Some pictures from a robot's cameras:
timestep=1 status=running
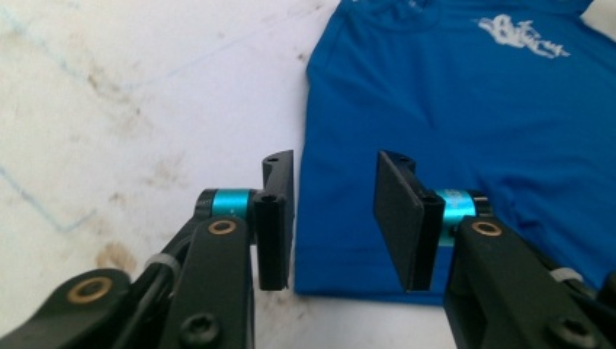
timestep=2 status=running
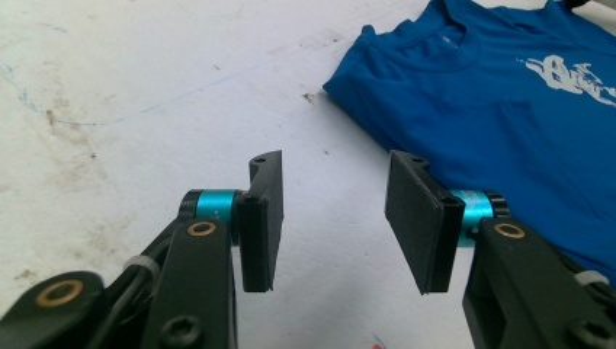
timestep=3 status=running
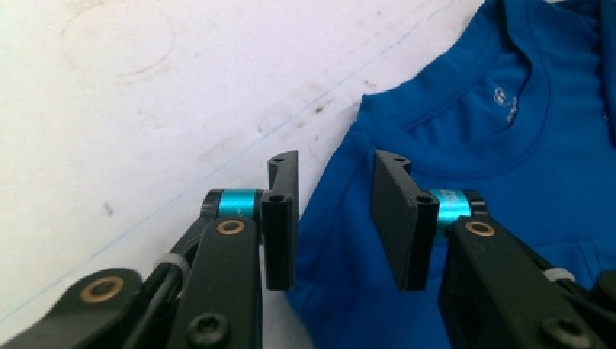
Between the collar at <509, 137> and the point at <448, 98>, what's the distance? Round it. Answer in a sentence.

The distance of the collar at <509, 137> from the point at <448, 98> is about 3 cm.

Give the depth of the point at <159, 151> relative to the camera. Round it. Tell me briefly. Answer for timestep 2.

The point at <159, 151> is at a depth of 14 cm.

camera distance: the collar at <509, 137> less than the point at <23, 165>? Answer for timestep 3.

No.

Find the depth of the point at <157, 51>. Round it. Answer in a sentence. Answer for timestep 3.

The camera sees the point at <157, 51> at a depth of 15 cm.

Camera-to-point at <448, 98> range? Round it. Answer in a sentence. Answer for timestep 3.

From the lens, the point at <448, 98> is about 16 cm away.

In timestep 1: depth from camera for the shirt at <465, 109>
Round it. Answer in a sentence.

Looking through the camera, the shirt at <465, 109> is about 22 cm away.

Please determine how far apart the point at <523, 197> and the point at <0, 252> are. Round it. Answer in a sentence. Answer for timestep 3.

Between the point at <523, 197> and the point at <0, 252>, the distance is 20 cm.

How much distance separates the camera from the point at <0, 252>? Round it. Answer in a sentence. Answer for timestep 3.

From where the picture was taken, the point at <0, 252> is about 10 cm away.

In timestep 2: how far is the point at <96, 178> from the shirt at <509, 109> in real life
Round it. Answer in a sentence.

A string stretched from the shirt at <509, 109> to the point at <96, 178> would measure 24 cm.

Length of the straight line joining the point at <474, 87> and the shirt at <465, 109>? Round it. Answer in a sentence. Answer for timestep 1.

The point at <474, 87> and the shirt at <465, 109> are 3 cm apart.

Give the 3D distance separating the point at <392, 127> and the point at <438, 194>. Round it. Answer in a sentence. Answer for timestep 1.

The distance from the point at <392, 127> to the point at <438, 194> is 11 cm.

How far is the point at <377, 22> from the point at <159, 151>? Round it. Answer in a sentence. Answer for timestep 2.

Going straight from the point at <377, 22> to the point at <159, 151> covers 22 cm.

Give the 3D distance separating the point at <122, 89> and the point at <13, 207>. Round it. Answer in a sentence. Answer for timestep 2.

A string stretched from the point at <122, 89> to the point at <13, 207> would measure 8 cm.

